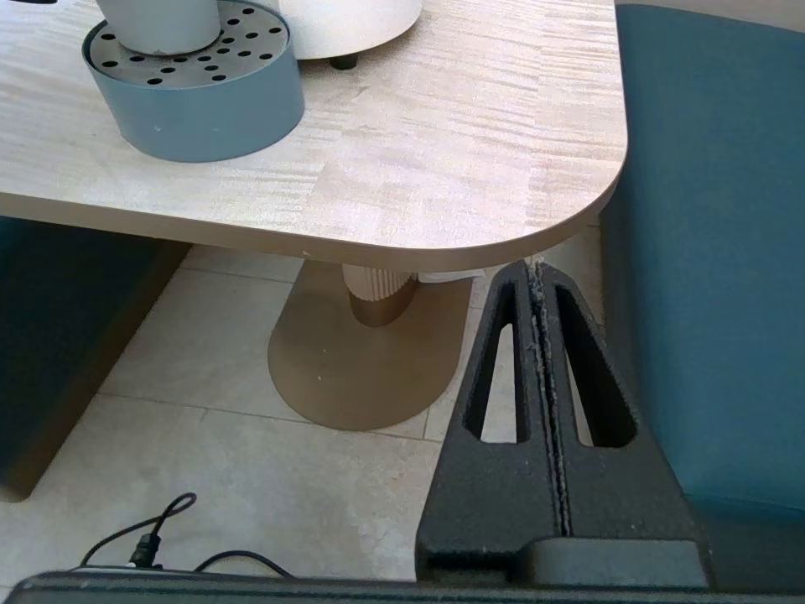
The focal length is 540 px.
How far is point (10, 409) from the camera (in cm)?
79.3
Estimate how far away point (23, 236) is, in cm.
75.8
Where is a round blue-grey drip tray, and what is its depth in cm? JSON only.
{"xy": [205, 106], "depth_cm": 31.0}
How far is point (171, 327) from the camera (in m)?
1.10
